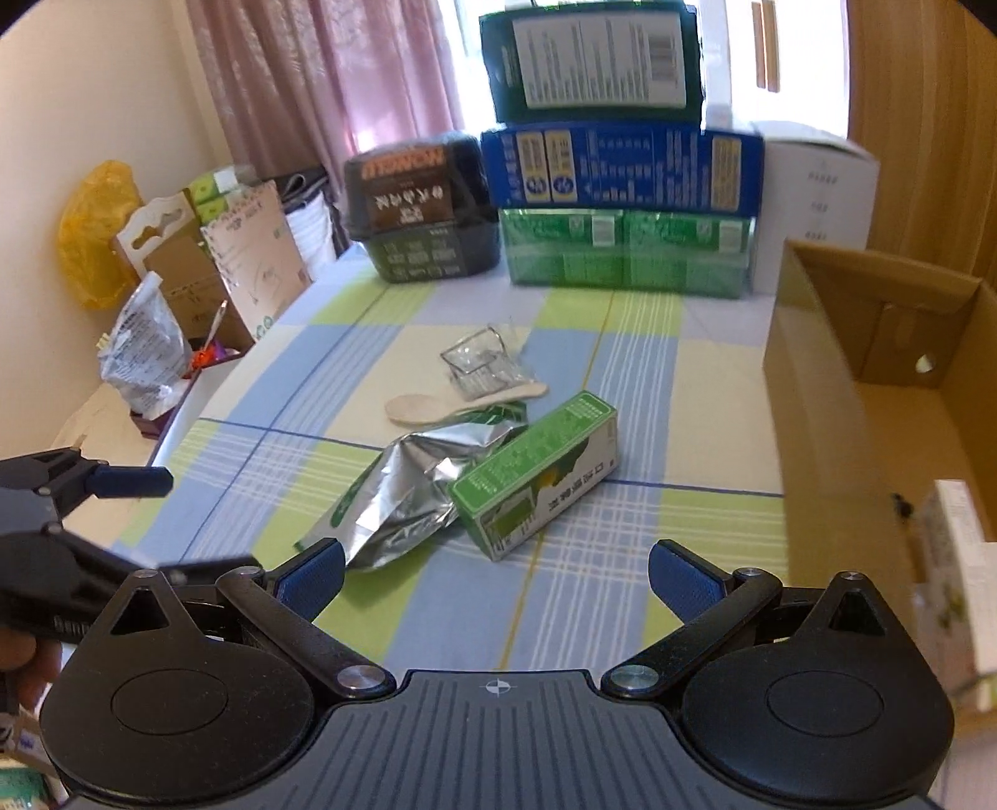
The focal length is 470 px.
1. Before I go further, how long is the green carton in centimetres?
11.7 centimeters
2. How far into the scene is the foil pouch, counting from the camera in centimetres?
30.2 centimeters
